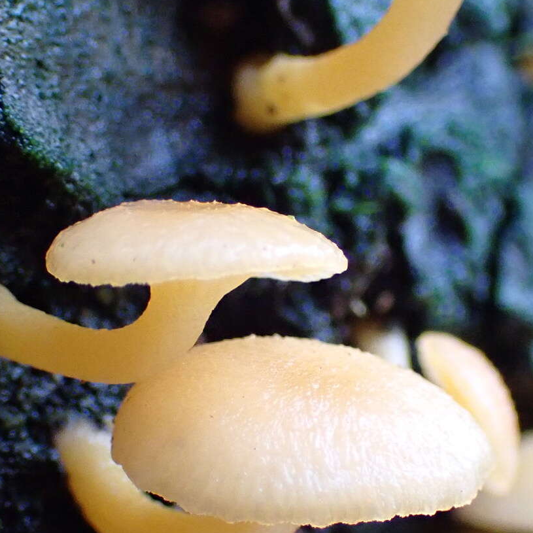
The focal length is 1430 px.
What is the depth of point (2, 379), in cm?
6.5
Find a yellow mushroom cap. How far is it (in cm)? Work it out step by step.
Pixel: (297, 435)
Edge pixels: (115, 422), (487, 451)
Size in pixels = sqrt((487 - 115)^2 + (451 - 422)^2) = 373 px
Actual size: about 1.5 cm
Depth = focal length * actual size / size in pixels = 1430 * 1.5 / 373 = 5.8 cm
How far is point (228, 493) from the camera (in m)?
0.054
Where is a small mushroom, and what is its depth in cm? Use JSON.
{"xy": [139, 256], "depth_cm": 5.3}
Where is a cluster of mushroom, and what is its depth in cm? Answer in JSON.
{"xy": [237, 394], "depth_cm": 5.7}
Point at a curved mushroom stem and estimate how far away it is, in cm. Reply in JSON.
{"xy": [75, 340], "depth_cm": 6.1}
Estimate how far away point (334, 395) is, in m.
0.058
